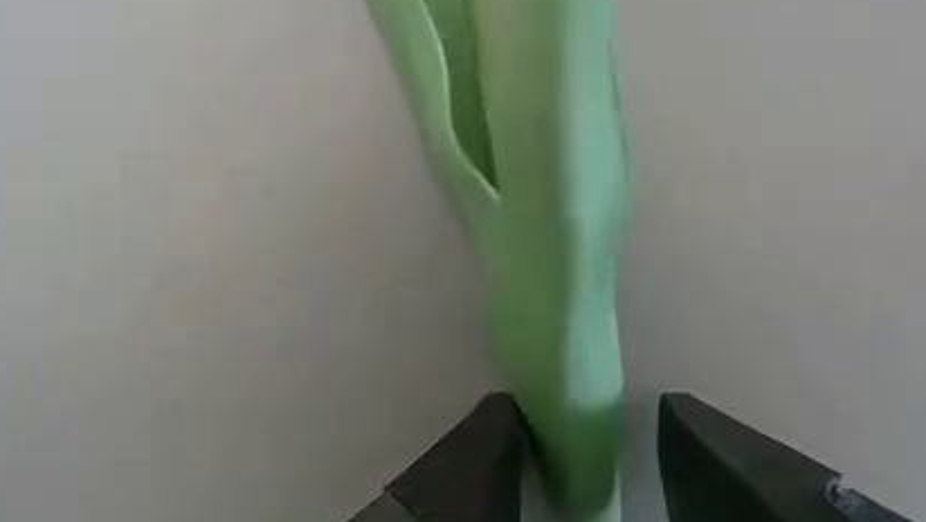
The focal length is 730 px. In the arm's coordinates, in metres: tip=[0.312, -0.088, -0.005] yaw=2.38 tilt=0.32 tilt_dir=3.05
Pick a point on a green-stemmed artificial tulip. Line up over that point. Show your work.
Green-stemmed artificial tulip: at (493, 10)
Going straight down, the gripper lands at: (583, 433)
Error right in the image ~ -0.015 m
Error up in the image ~ 0.059 m
Image right, in the arm's axes = (cos(yaw), sin(yaw)) = (cos(2.38), sin(2.38)) = (-0.724, 0.690)
Image up, in the arm's axes = (-sin(yaw), cos(yaw)) = (-0.690, -0.724)
Move = error right * image right + error up * image up = -0.015 * (-0.724, 0.690) + 0.059 * (-0.690, -0.724) = (-0.030, -0.053) m
Goal = tip + move = (0.312, -0.088) + (-0.030, -0.053) = (0.282, -0.141) m
Length of the move = sqrt((-0.030)**2 + (-0.053)**2) = 0.061 m
Lined up before moving (within 0.02 m)? 0.061 >= 0.02, so no
